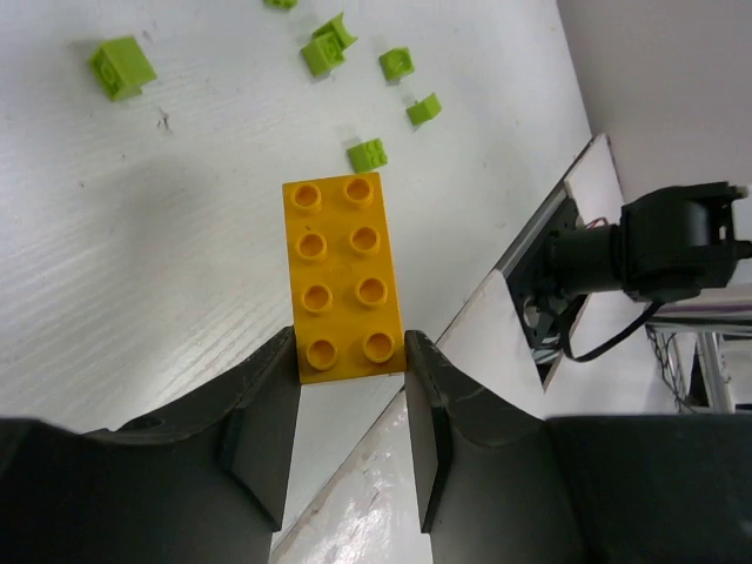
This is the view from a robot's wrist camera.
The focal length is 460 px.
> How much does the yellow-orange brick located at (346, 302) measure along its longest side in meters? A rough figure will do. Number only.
0.06
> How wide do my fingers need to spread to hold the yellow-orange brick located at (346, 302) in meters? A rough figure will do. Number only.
0.03
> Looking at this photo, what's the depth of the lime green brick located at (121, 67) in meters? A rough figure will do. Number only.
0.16
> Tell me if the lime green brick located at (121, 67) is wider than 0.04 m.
no
